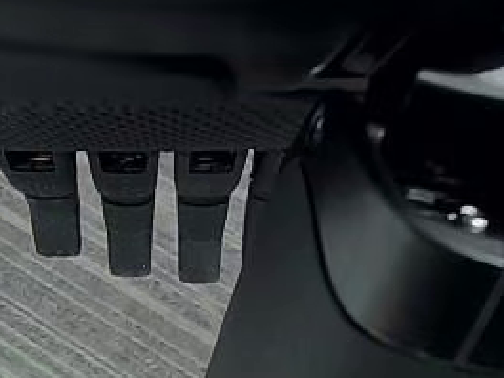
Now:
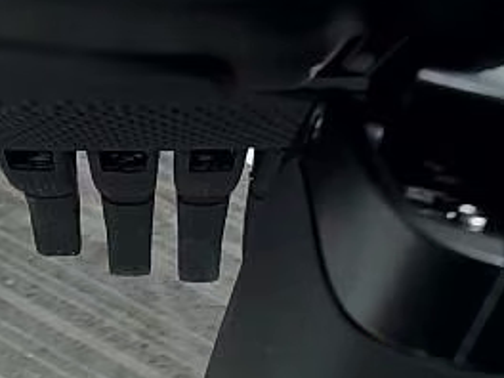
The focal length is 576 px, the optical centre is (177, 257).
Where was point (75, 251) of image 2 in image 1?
on the gripper
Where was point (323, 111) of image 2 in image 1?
on the gripper
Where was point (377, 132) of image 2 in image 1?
on the gripper
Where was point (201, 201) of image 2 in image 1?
on the gripper
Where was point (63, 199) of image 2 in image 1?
on the gripper
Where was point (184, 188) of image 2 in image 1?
on the gripper
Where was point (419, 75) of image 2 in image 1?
on the gripper
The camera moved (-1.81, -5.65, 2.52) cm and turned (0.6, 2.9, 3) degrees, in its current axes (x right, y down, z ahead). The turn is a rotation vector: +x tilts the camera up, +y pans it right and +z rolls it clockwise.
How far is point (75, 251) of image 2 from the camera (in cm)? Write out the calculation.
Same point in image 1: it moves with the camera, so can't triangulate
Estimated depth ≈ 16.9 cm
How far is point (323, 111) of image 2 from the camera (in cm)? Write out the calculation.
Same point in image 1: it moves with the camera, so can't triangulate
Estimated depth ≈ 6.2 cm
